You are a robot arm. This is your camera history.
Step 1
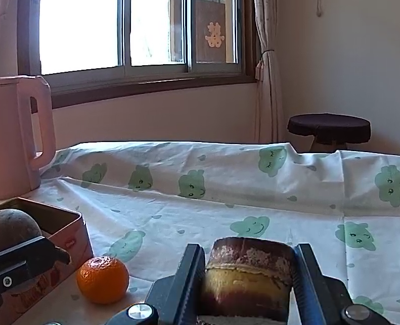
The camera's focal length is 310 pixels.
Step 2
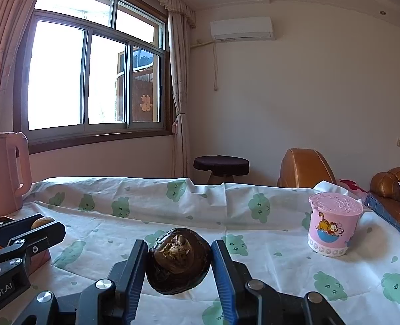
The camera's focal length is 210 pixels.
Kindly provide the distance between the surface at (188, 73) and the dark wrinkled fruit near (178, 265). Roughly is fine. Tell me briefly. Roughly 101 inches.
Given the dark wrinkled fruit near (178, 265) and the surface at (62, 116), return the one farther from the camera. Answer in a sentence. The surface at (62, 116) is the more distant one.
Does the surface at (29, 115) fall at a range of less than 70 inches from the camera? Yes
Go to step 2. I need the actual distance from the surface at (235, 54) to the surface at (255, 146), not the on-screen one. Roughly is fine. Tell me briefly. About 48 inches apart.
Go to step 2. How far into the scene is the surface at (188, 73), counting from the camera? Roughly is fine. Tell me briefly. 94 inches, roughly.
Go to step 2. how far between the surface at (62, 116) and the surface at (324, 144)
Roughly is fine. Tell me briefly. About 102 inches.
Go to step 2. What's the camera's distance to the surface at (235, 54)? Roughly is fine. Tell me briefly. Around 92 inches.
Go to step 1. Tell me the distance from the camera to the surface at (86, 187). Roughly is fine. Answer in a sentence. The surface at (86, 187) sits about 20 inches away.
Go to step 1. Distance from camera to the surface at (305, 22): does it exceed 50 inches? Yes
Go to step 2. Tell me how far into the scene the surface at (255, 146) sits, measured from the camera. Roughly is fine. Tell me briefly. About 95 inches.
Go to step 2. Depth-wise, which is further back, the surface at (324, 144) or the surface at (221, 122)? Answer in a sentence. The surface at (221, 122) is further away.
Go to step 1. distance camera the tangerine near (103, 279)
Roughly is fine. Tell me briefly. Depth: 9 inches.
